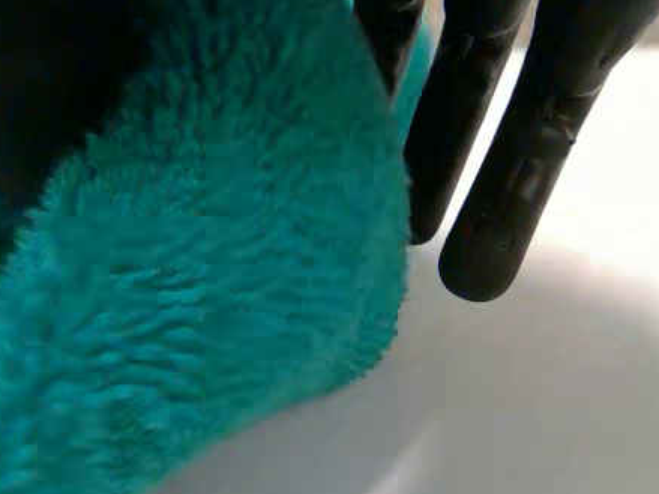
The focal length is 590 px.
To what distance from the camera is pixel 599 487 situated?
7.72 inches

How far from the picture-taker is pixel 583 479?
0.651ft

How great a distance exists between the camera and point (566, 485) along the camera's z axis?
0.197 meters

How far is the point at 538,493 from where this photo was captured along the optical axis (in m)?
0.197

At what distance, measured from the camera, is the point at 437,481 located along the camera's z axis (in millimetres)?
202
